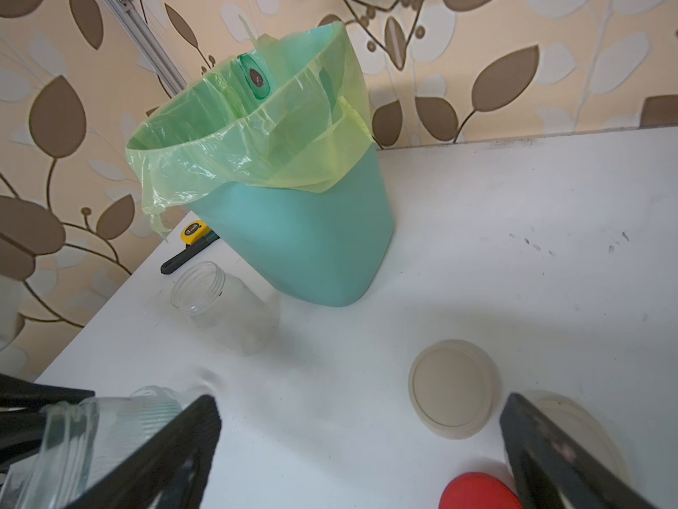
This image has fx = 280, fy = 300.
What's the actual width across the beige lid near x=449, y=375? Give it in centimeters.
Answer: My estimate is 8.0 cm.
What's the camera depth reading for the jar near x=229, y=315? Give it in centimeters.
Answer: I'd estimate 34.8 cm.
what's the real distance the beige lid near x=449, y=375 to the jar near x=229, y=315
Give it in centimeters.
Answer: It comes to 26.1 cm.
